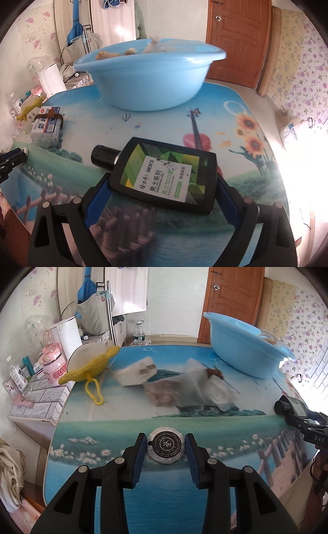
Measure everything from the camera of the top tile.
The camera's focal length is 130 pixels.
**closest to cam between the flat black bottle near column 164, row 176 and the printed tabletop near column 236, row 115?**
The flat black bottle

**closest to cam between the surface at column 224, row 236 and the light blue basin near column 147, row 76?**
The surface at column 224, row 236

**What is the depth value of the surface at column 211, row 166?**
100 millimetres

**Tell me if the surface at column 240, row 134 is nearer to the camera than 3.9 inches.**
Nope

